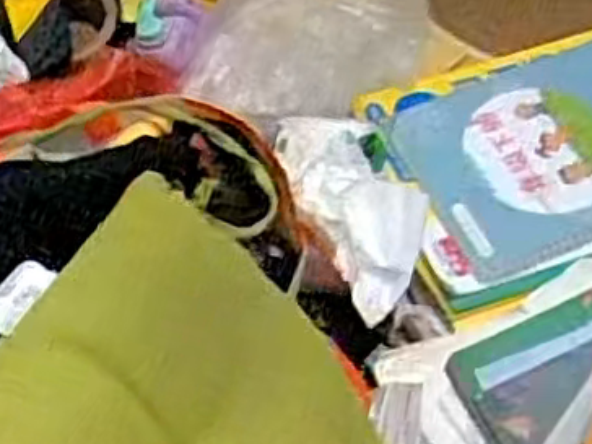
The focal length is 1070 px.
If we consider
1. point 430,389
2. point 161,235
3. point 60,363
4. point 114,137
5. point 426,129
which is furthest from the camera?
point 426,129

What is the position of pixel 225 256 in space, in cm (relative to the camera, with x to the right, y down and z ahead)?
(-3.6, 1.7, 53.6)

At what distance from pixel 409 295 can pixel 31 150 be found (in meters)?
0.326

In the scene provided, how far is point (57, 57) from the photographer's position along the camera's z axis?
1000 mm

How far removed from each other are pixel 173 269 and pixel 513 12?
0.983m

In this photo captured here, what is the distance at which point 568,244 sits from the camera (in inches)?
36.09

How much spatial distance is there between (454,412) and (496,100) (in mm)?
319

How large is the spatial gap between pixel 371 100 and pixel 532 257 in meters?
0.203

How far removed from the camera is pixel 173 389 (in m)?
0.492

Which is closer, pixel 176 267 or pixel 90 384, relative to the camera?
pixel 90 384

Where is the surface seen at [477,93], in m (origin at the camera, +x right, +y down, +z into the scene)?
(0.167, -0.119, 0.990)

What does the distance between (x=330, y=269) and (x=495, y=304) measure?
14.6 cm

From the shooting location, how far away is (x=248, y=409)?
1.669 feet

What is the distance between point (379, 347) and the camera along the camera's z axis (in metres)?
0.841

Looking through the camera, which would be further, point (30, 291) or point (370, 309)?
point (370, 309)

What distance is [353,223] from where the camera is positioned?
858mm

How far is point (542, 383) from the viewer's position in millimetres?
815

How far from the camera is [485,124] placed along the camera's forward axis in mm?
972

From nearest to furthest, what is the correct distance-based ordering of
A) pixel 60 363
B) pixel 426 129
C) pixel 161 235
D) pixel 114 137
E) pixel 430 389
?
pixel 60 363, pixel 161 235, pixel 114 137, pixel 430 389, pixel 426 129

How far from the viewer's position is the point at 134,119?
0.719m

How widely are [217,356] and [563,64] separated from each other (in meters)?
0.612

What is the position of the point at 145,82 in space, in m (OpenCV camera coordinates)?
(-0.130, -0.121, 0.910)

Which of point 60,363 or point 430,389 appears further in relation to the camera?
point 430,389
